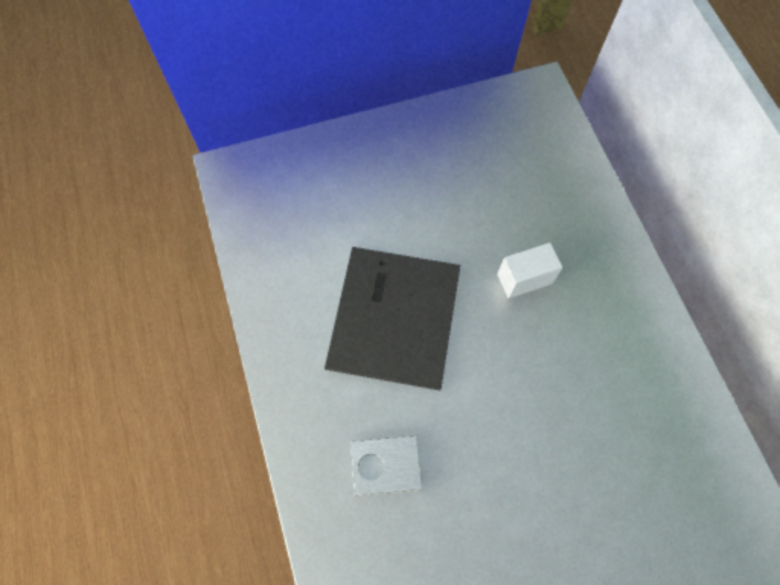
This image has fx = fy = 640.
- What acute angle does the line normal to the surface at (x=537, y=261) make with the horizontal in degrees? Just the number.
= 90
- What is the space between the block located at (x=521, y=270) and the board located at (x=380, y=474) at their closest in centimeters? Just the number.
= 24.9
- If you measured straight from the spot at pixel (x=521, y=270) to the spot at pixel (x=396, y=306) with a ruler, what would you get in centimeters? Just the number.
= 18.6
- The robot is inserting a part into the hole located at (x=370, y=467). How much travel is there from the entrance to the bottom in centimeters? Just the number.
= 1.2
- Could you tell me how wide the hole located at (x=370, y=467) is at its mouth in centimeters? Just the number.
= 3.5
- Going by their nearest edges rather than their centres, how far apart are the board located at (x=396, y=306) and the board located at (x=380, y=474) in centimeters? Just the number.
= 7.1
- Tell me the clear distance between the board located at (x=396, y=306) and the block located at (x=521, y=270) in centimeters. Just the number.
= 5.7
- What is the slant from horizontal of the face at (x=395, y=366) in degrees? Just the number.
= 0
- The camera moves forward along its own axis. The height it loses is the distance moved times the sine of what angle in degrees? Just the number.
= 68
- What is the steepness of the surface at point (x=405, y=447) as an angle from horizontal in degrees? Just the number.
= 0
